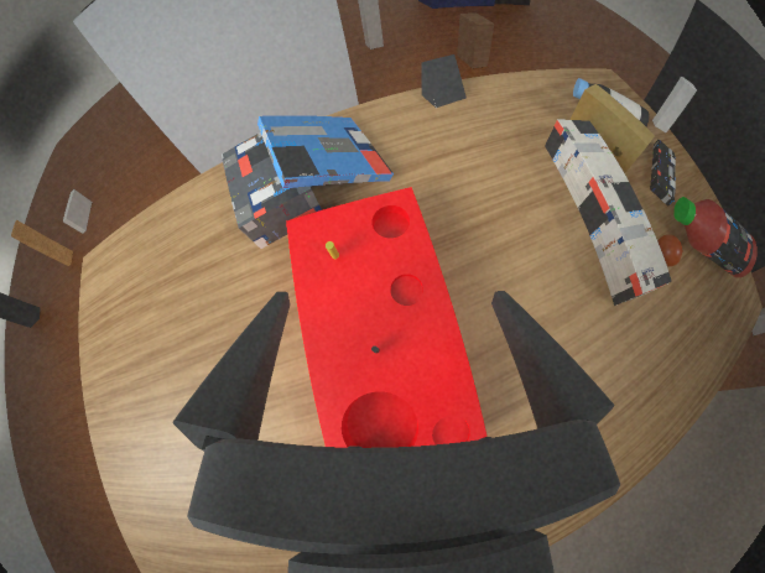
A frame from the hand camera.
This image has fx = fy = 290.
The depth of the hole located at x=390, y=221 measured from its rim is 1.1 cm.
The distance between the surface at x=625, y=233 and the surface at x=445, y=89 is 24.9 cm.
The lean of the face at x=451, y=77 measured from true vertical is 32 degrees.
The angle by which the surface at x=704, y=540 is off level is 90 degrees.
